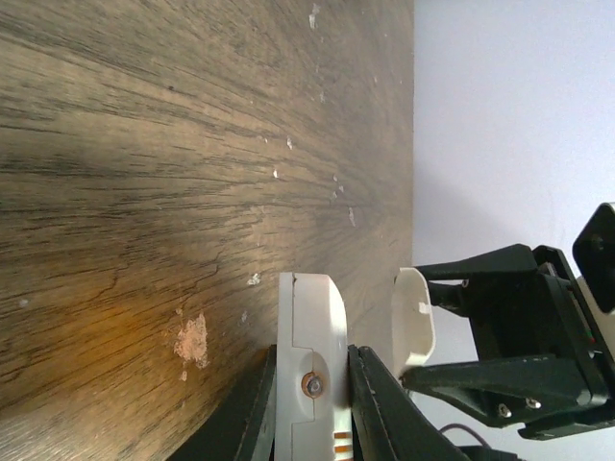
**Question:** Which sits closer to the camera, the spot at (594, 261) or the spot at (194, 169), in this frame?
**Answer:** The spot at (194, 169)

**Question:** What's farther from the viewpoint: the spot at (68, 197) or the spot at (454, 369)?
**Answer:** The spot at (454, 369)

**Question:** camera to the spot at (276, 409) distance pls
Use meters.
**Answer:** 0.08 metres

**Question:** In this picture, how far from the camera is the spot at (343, 410), in meters?
**Answer:** 0.08 metres

**Question:** Where along the depth axis is the spot at (429, 189), counting from the camera, in meters?
**Answer:** 0.72 metres

**Question:** If you measured straight from the spot at (276, 409) to the spot at (454, 369) with a ruler, what would you get, in meters?
**Answer:** 0.13 metres

